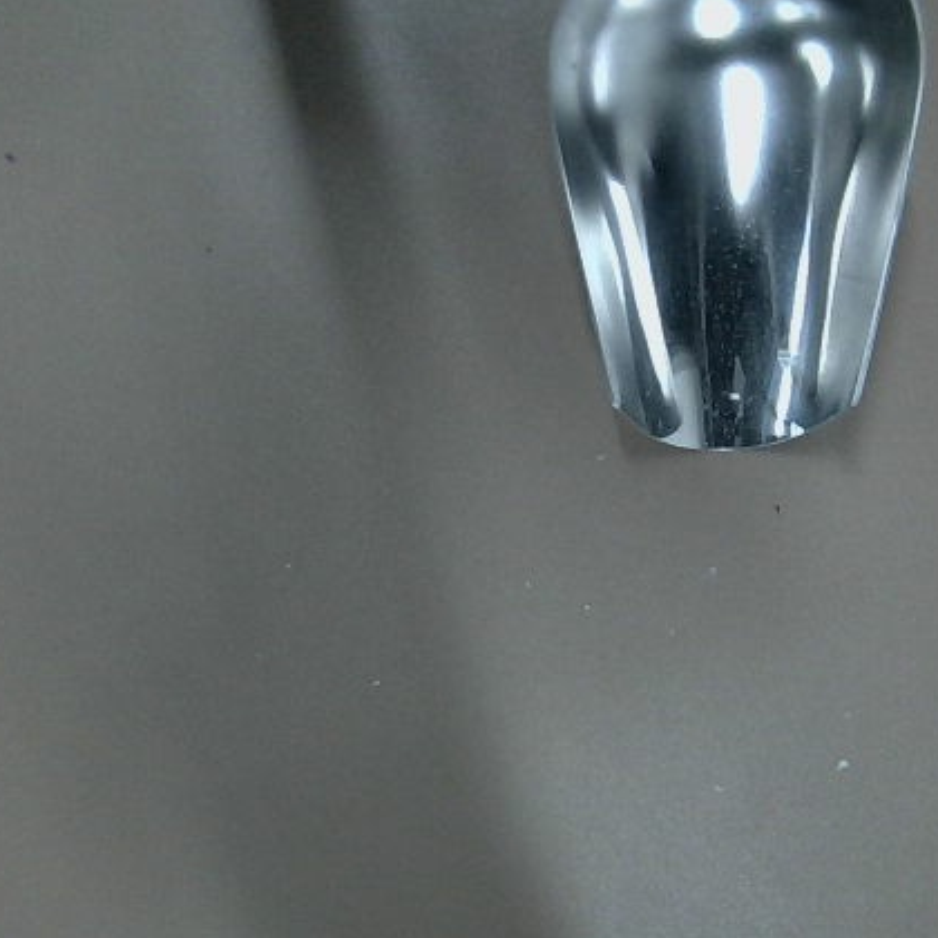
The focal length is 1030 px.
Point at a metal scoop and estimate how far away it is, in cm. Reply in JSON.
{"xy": [738, 94], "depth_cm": 27.3}
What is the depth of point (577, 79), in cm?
28.4
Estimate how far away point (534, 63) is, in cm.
30.6
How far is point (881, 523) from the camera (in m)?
0.31
